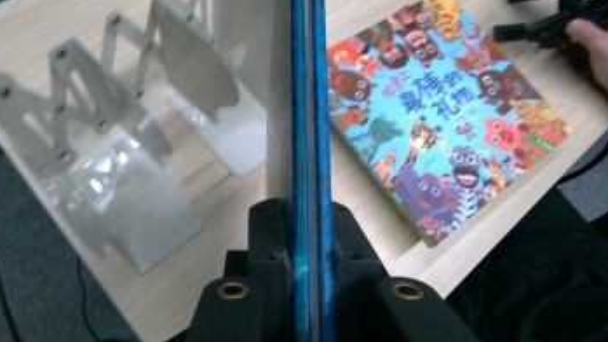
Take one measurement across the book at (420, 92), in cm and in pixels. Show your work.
True size ≈ 25.5 cm
Edges: (369, 28), (502, 192)
Apparent size = sqrt((502 - 369)^2 + (192 - 28)^2) = 211 px
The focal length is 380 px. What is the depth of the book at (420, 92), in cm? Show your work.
Depth = focal length * true size / apparent size = 380 * 25.5 / 211 = 45.9 cm
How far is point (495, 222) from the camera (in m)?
0.46
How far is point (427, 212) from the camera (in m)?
0.41
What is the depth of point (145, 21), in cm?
47.3
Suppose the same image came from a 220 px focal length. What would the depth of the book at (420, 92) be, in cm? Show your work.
Depth = focal length * true size / apparent size = 220 * 25.5 / 211 = 26.6 cm
